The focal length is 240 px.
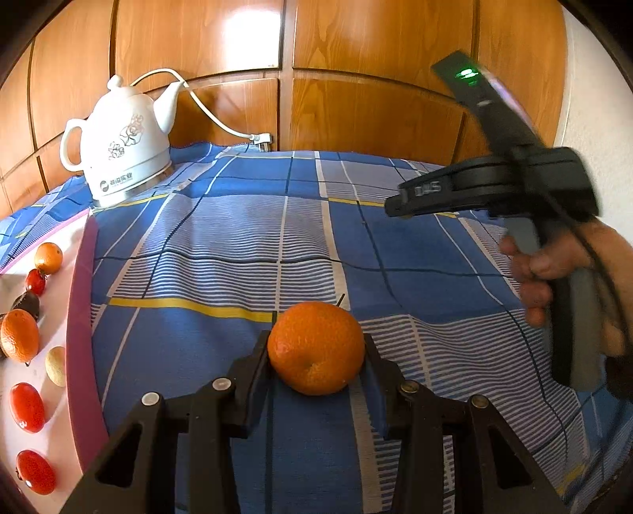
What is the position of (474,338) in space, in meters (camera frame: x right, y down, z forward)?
(0.106, 0.041, 0.132)

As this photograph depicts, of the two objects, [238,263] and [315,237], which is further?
[315,237]

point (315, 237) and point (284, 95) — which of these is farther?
point (284, 95)

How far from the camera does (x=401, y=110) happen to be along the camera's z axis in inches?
14.80

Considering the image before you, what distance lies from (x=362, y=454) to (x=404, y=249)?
0.537 ft

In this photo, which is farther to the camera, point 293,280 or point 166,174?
point 166,174

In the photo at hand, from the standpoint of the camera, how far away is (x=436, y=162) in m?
0.453

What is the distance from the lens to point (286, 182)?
0.279 meters

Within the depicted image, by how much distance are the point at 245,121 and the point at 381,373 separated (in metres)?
0.470

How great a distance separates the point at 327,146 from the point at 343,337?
1.432 ft

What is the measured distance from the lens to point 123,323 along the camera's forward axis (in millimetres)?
117

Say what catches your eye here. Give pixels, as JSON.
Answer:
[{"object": "tan fruit", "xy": [56, 366]}, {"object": "dark fruit", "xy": [28, 305]}, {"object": "white ceramic kettle", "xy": [123, 146]}]

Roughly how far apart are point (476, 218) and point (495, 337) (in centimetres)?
20.4

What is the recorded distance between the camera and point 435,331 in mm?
136

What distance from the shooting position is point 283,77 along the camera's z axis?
0.332 m

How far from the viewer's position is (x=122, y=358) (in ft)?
0.328

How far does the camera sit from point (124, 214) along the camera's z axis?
21.8 cm

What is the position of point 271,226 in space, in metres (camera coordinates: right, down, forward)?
(-0.037, -0.042, 0.204)
